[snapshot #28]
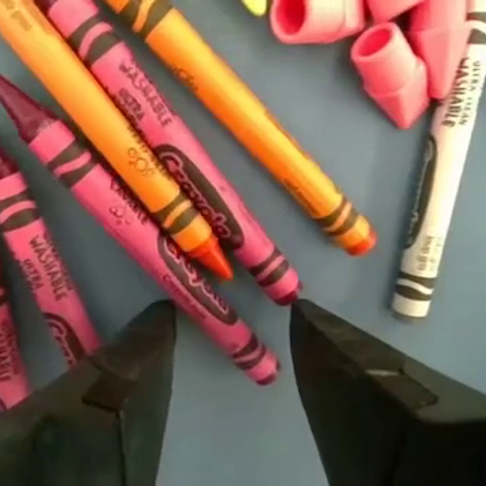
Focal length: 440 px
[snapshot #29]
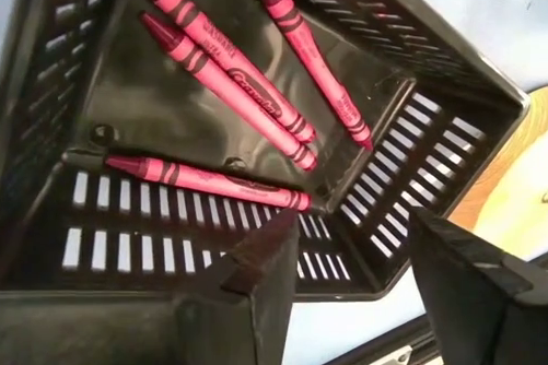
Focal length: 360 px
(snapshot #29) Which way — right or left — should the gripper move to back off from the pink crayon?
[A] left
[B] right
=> [B]
